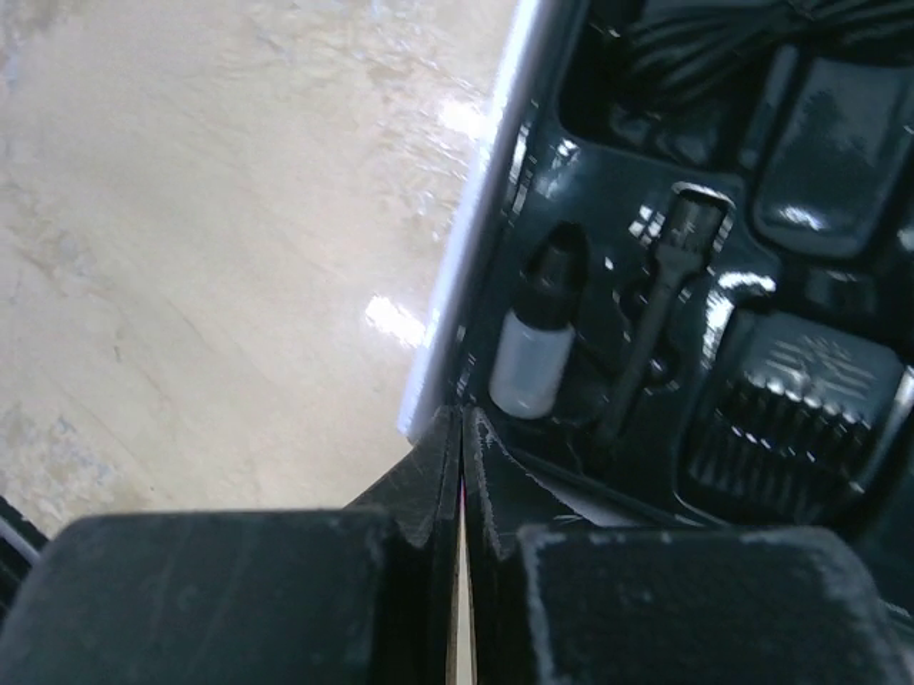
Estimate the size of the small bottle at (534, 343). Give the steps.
Physical span ≈ 6.0 cm
Edges: (513, 416), (570, 225)
Span in the image = √((570 - 513)² + (416 - 225)²) = 199 px
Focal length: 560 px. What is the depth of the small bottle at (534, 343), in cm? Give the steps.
Distance = focal length · physical span / span in the image = 560 · 6.0 / 199 = 16.9 cm
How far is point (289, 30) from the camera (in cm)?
24.6
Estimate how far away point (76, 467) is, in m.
0.334
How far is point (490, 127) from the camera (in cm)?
15.7
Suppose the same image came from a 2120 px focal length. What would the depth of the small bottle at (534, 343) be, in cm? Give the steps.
Distance = focal length · physical span / span in the image = 2120 · 6.0 / 199 = 63.9 cm
